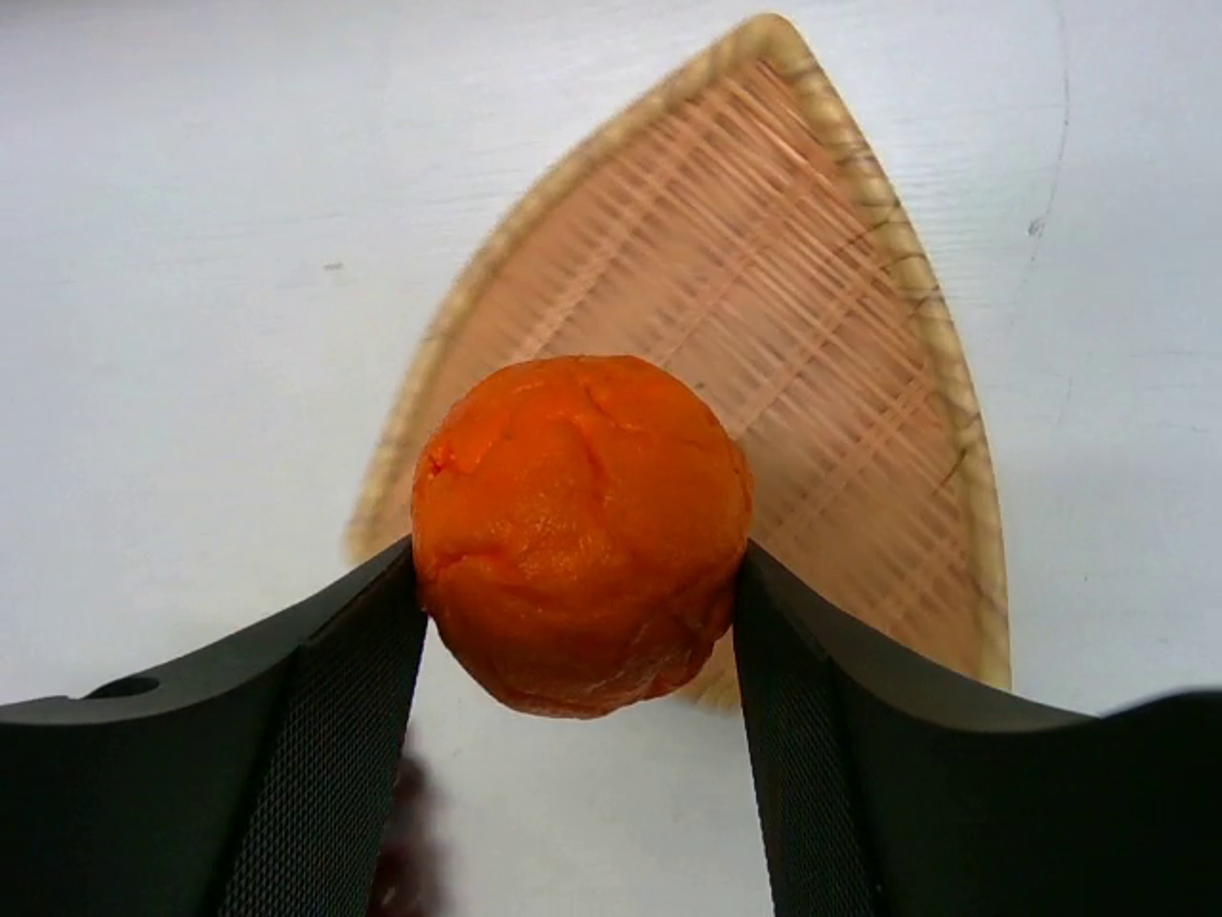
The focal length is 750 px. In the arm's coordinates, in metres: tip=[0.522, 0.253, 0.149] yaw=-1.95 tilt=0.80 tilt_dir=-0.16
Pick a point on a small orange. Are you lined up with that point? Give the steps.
Small orange: pixel (583, 488)
Going straight down, the gripper lands at: (579, 553)
Error right in the picture ≈ 0.008 m
Error up in the picture ≈ 0.017 m
Picture right, in the arm's axes = (cos(yaw), sin(yaw)) = (cos(-1.95), sin(-1.95)) = (-0.370, -0.929)
Picture up, in the arm's axes = (-sin(yaw), cos(yaw)) = (0.929, -0.370)
Move = error right × picture right + error up × picture up = 0.008 × (-0.370, -0.929) + 0.017 × (0.929, -0.370) = (0.013, -0.014) m
Target = tip + move = (0.522, 0.253) + (0.013, -0.014) = (0.535, 0.239) m
Distance to move = √(0.013² + (-0.014)²) = 0.019 m
Lined up (within 0.02 m)? 0.019 < 0.02, so yes
